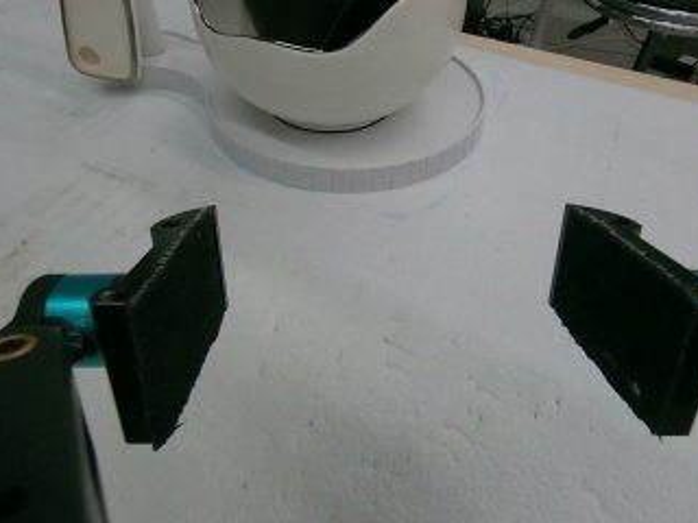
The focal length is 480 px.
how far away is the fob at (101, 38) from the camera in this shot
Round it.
around 28 centimeters
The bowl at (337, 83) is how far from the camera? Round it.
around 21 centimeters
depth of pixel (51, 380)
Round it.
around 6 centimeters
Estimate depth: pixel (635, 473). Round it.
around 15 centimeters
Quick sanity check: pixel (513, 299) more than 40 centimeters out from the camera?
nope
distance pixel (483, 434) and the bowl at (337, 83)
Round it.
around 15 centimeters
